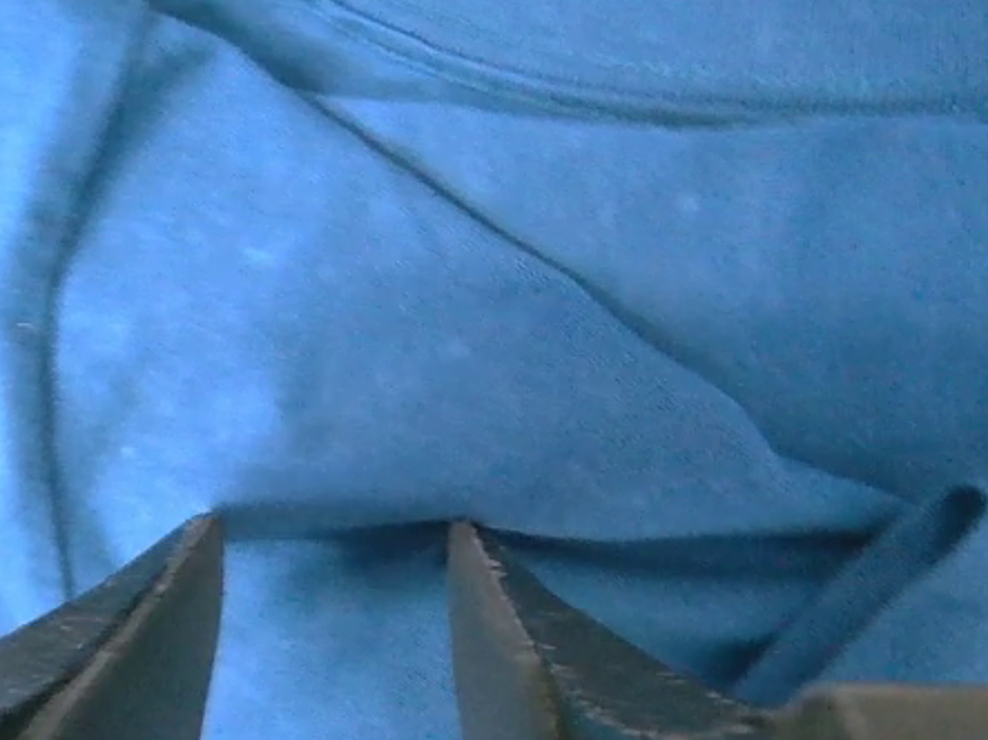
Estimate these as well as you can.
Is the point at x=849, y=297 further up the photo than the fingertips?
yes
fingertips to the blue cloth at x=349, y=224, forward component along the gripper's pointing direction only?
31 mm
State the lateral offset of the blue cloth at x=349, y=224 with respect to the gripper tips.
right: 3 mm
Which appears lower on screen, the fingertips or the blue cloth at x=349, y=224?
the fingertips
